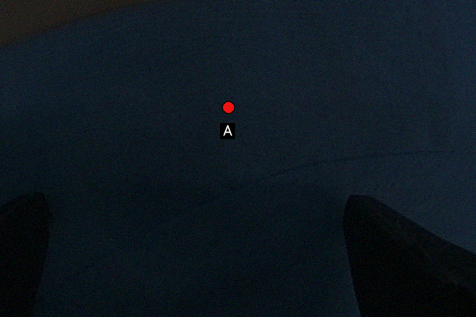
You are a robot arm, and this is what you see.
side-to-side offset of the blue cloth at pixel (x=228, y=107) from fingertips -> Roughly 9 millimetres to the right for the blue cloth at pixel (x=228, y=107).
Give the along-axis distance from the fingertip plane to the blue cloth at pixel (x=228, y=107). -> Something like 16 millimetres.
